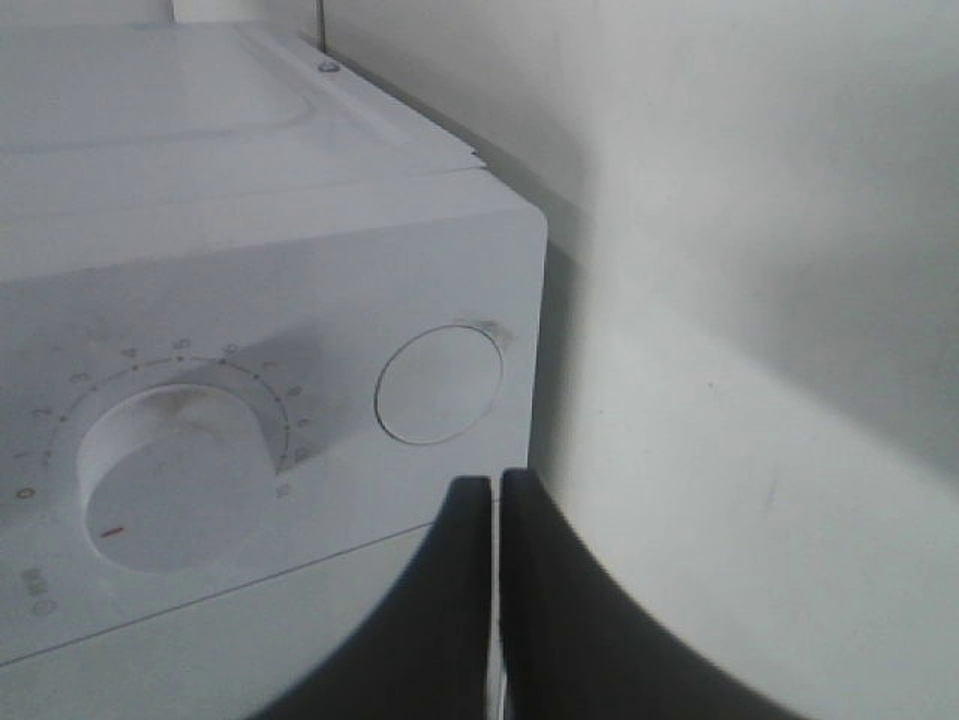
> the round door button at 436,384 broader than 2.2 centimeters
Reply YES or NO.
YES
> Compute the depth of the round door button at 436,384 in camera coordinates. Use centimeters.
18.9 centimeters
